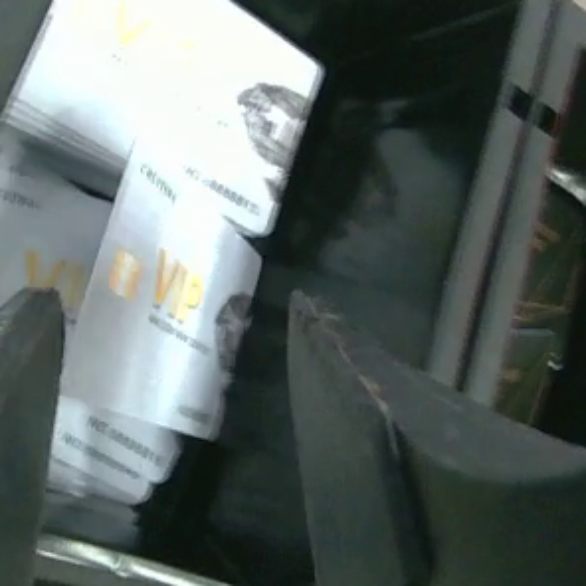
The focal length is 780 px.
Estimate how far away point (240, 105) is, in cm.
21.0
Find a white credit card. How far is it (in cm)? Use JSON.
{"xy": [163, 315], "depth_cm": 20.8}
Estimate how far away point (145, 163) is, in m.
0.199
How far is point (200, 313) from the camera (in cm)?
21.3
